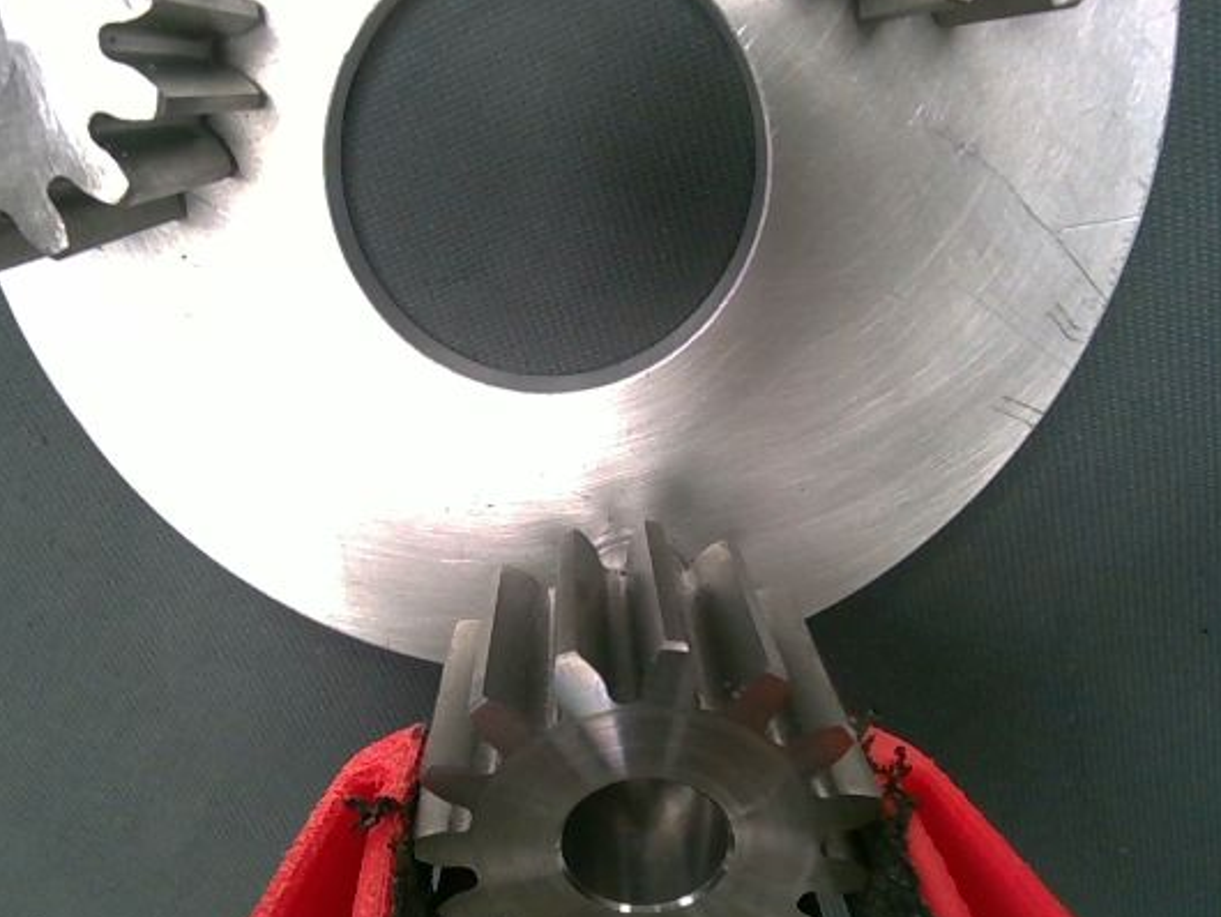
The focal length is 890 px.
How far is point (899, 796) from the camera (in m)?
0.078
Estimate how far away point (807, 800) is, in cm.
7.7
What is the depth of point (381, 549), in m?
0.120
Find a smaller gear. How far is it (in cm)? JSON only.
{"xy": [648, 789], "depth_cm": 8.3}
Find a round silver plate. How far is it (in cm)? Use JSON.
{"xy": [908, 305], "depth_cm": 10.4}
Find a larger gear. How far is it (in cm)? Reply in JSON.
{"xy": [14, 134], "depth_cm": 7.4}
